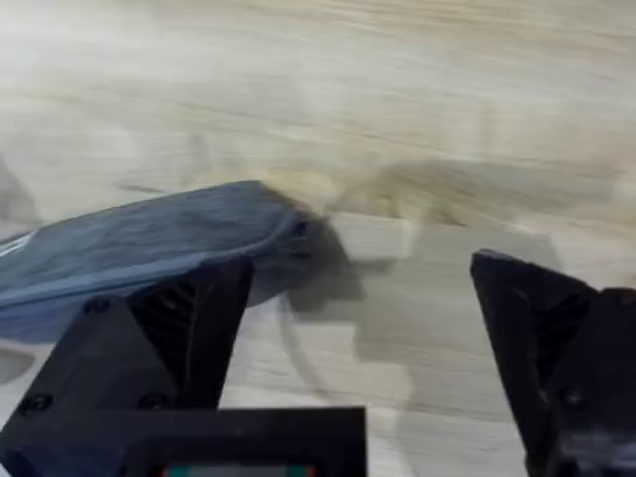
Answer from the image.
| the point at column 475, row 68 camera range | 336 millimeters |
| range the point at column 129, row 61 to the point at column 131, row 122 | 44 millimeters |
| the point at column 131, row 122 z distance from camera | 364 millimeters |
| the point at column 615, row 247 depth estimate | 329 millimeters |
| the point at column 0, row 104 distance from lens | 375 millimeters |
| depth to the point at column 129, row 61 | 363 millimeters |
